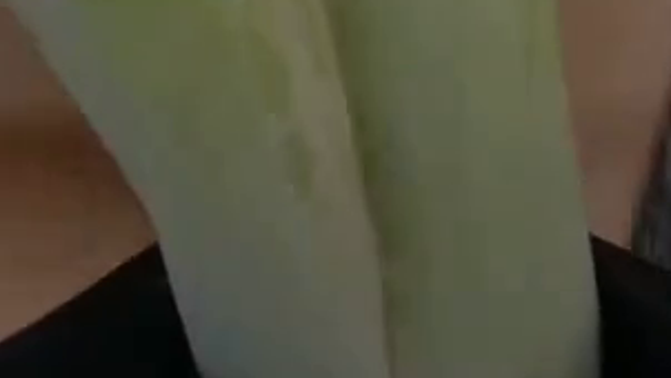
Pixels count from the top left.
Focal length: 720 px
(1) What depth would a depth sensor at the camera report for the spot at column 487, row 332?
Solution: 3.2 inches.
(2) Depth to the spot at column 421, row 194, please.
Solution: 3.0 inches.
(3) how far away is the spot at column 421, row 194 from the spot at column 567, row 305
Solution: 0.9 inches.
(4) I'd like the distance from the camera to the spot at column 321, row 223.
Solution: 3.0 inches.
